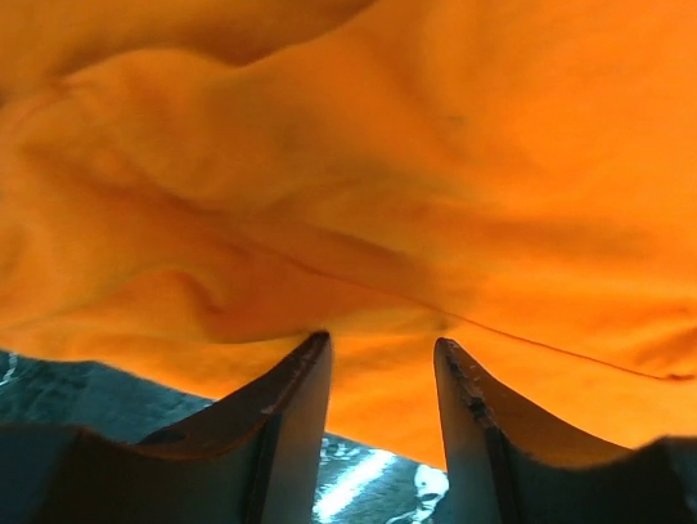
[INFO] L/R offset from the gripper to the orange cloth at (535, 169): right 42 mm
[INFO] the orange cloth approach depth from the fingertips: 31 mm
